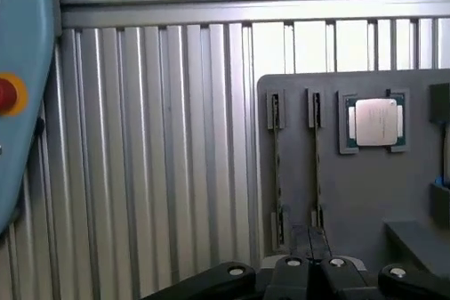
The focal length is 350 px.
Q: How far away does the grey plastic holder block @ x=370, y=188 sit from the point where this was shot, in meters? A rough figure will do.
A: Close to 0.33 meters.
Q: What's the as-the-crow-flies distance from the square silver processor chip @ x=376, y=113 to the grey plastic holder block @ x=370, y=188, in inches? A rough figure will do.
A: Straight line: 3 inches.
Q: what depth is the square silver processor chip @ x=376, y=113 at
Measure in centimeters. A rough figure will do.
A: Close to 31 centimeters.
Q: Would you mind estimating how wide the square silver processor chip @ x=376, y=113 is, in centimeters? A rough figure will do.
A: I'd say 4 centimeters.
